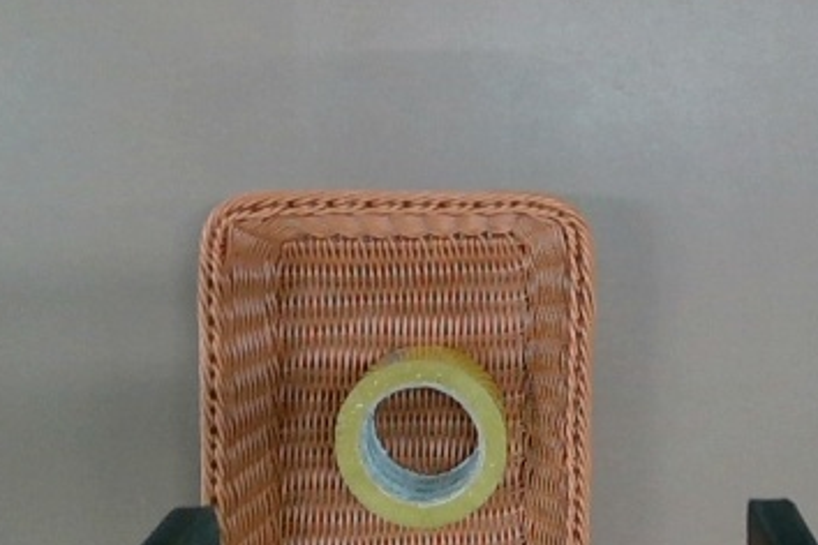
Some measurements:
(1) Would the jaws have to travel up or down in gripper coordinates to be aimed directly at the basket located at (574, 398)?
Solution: Down.
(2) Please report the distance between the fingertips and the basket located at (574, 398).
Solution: 41cm.
